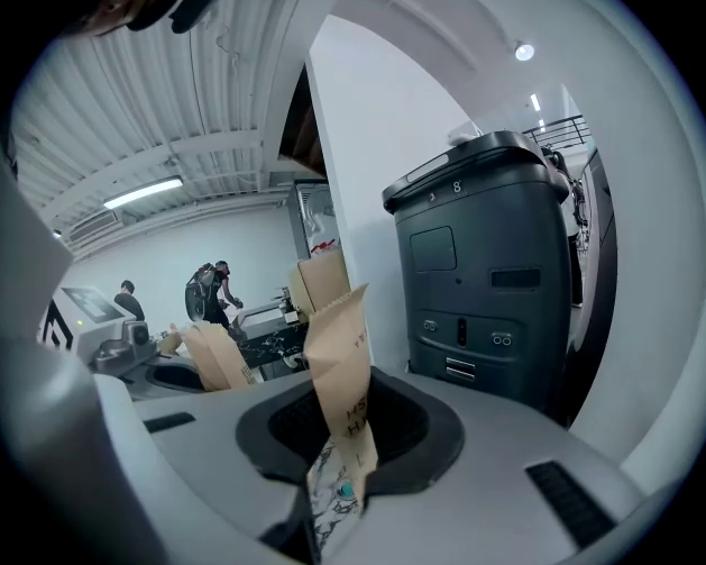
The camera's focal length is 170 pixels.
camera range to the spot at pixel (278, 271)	3.13 m
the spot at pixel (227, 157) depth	1.71 m
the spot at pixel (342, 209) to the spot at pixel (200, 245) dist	3.26 m
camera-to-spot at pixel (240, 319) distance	1.20 m
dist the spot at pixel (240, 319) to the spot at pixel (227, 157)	2.27 m
